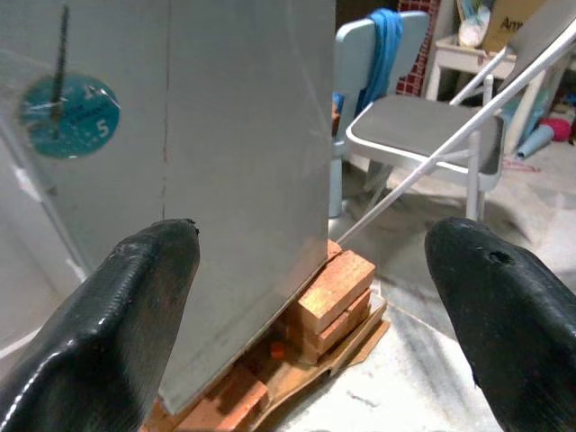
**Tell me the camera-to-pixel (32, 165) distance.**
288 mm

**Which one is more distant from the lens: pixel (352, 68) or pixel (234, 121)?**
pixel (352, 68)

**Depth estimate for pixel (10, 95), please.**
261 mm

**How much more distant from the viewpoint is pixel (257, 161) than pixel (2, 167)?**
217 mm

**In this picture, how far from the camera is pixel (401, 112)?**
1003 mm

